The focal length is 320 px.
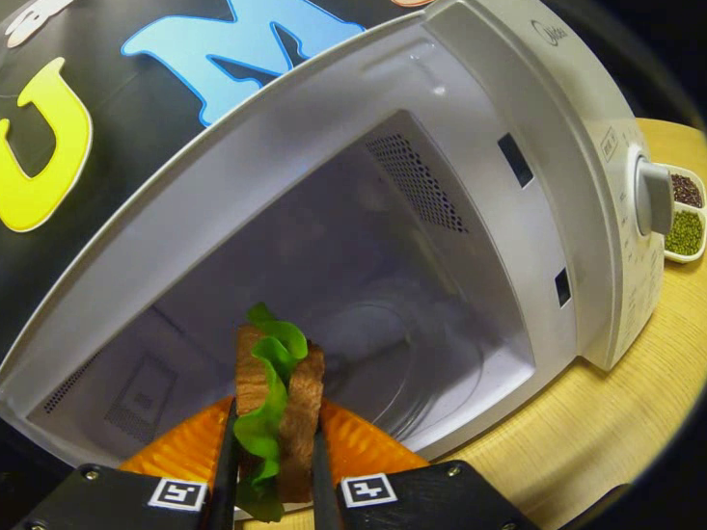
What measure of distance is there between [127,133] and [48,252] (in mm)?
264

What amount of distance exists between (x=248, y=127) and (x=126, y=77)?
451 millimetres

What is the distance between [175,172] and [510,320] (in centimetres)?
17.5

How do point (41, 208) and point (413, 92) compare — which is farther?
point (41, 208)

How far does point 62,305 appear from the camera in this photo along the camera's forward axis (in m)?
0.077

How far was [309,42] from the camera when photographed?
1.134 feet

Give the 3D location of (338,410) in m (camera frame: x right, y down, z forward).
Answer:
(-0.003, 0.071, 0.121)

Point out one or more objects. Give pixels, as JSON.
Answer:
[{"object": "white microwave oven", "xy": [516, 109]}]

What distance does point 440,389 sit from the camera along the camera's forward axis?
0.179 meters

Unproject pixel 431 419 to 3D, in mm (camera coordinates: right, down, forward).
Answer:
(54, 103, 164)

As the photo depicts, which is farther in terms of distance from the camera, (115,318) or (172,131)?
(172,131)

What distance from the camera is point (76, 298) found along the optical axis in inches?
3.09

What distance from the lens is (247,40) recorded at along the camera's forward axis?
12.69 inches

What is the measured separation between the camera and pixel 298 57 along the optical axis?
1.144 feet

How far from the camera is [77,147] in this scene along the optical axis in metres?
0.290

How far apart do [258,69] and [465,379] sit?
46.3cm

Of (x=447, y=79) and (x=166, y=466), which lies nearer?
(x=166, y=466)

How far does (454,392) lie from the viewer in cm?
17.1
